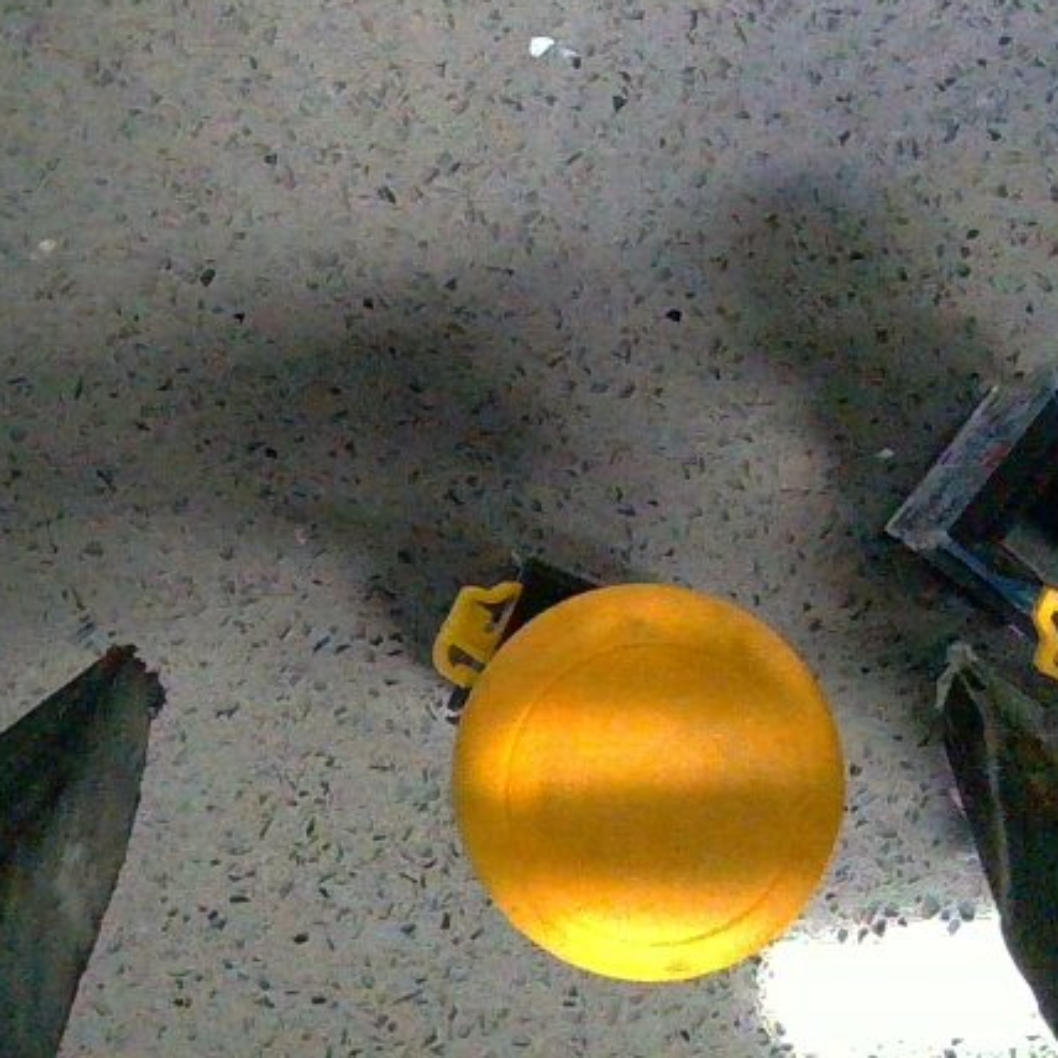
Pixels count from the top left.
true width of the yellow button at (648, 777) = 3.8 cm
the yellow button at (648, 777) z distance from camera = 9.3 cm
